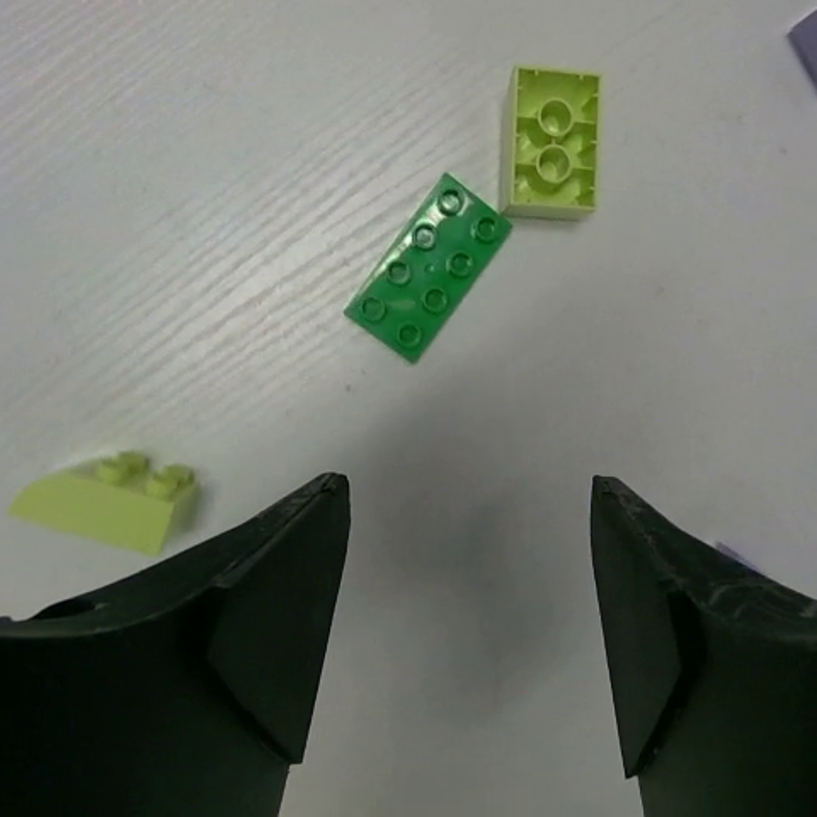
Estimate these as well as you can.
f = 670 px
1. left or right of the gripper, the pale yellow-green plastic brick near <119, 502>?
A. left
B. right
A
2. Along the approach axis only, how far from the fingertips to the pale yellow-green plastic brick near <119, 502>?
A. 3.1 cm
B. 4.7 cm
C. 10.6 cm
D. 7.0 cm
A
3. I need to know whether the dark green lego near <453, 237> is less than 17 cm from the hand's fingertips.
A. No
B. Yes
B
